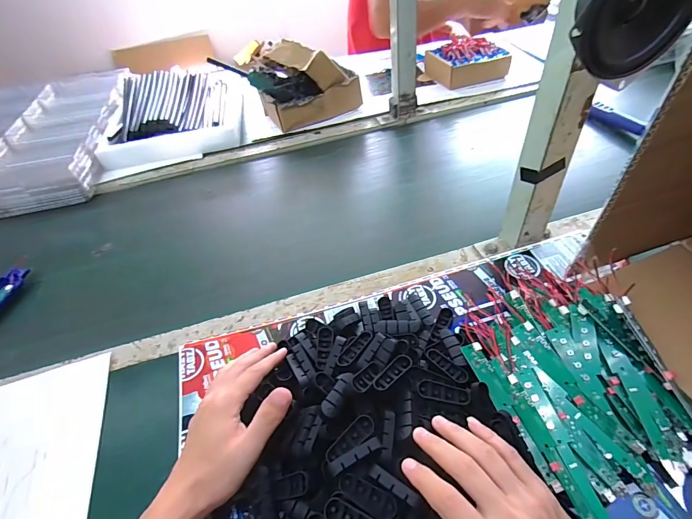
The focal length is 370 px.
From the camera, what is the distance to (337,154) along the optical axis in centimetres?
84.4

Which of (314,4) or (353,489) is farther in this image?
(314,4)

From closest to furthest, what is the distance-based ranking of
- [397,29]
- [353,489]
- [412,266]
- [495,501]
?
[495,501], [353,489], [412,266], [397,29]

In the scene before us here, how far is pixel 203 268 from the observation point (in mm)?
736

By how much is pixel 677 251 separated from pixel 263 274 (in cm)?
70.1

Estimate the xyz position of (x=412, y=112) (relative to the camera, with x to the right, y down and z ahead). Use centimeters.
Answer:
(15.1, -33.0, 84.1)

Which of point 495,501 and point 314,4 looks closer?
point 495,501

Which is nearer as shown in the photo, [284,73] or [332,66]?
[332,66]

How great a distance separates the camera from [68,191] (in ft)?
2.406

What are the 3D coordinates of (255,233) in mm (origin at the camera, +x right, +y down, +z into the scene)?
(-193, -56, 808)

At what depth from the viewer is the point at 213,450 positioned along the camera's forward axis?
0.314 m

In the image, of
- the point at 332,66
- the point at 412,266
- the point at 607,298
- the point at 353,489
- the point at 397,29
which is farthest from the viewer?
the point at 332,66

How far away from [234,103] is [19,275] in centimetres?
61.0

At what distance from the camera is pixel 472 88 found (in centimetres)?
88.9

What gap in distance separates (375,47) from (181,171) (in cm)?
77.8

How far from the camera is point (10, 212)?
28.78 inches

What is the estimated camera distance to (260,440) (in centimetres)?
31.5

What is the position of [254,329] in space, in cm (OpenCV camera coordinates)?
(-11.4, 8.7, 46.5)

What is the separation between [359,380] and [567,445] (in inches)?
7.44

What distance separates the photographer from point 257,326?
46.9 cm

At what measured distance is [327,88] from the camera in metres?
0.820

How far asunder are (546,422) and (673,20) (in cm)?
34.7

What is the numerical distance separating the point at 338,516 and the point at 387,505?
0.129ft
